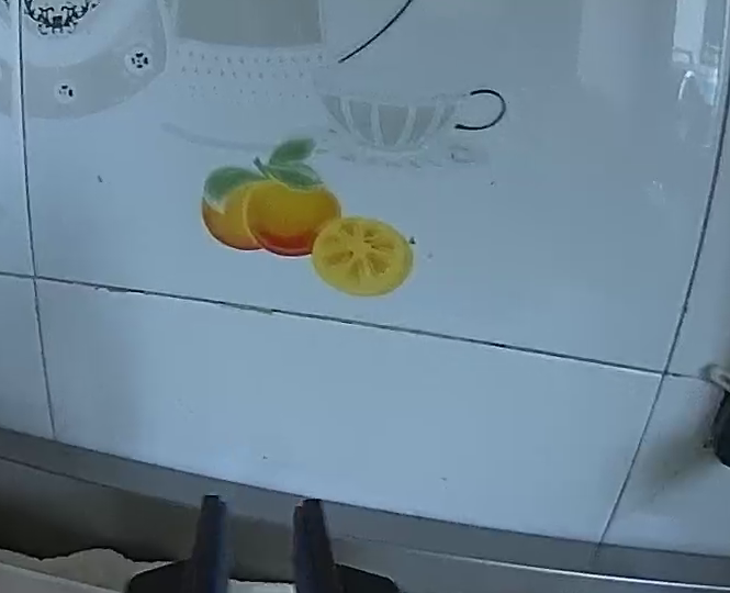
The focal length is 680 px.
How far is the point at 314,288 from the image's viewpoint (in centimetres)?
31.7

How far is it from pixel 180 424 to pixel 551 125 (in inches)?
9.66

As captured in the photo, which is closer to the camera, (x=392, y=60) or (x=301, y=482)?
(x=392, y=60)

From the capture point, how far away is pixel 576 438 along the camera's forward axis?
0.33m

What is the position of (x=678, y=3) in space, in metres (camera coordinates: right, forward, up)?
(0.137, 0.246, 0.124)

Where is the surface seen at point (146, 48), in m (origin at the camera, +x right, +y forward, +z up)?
(-0.095, 0.282, 0.115)

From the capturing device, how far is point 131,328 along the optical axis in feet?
1.11

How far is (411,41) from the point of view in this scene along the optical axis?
0.27 meters

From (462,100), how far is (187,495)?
0.25 metres

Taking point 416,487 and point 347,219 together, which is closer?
point 347,219

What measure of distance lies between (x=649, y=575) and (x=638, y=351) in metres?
0.13

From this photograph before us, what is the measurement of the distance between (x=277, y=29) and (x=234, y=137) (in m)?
0.05

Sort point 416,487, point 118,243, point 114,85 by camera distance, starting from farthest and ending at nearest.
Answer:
point 416,487, point 118,243, point 114,85

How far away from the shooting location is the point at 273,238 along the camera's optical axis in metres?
0.31

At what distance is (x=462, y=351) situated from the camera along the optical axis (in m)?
0.32

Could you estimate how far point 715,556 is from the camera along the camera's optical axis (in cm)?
34.1

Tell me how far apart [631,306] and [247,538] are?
0.23 meters

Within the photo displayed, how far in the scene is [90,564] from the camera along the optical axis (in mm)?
348

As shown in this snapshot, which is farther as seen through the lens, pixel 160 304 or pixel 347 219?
pixel 160 304

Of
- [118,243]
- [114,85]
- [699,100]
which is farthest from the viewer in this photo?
[118,243]

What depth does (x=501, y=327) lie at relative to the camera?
312 millimetres

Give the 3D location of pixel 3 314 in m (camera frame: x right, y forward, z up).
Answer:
(-0.205, 0.347, -0.008)

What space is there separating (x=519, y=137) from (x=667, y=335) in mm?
117
